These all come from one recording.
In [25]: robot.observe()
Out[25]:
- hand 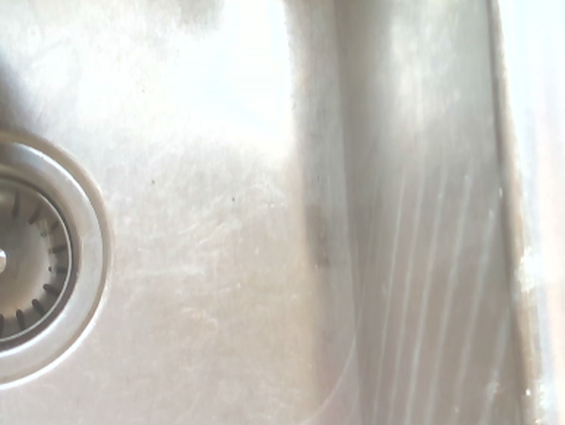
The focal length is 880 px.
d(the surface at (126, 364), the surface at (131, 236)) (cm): 5.3
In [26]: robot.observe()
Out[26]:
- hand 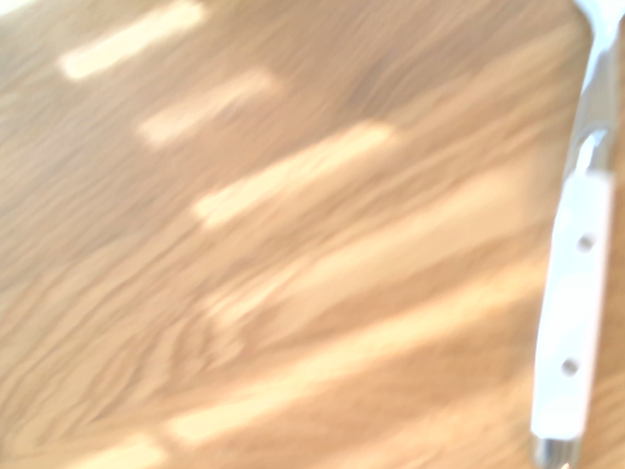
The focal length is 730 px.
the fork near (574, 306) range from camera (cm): 20.2
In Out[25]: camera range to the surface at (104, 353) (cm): 36.2
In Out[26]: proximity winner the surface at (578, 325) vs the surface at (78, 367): surface at (578, 325)
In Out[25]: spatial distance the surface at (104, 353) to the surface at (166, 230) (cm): 5.7
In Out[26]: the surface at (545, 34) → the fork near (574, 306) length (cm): 8.1
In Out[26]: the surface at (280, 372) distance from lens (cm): 22.5
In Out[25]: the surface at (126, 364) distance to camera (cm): 36.2
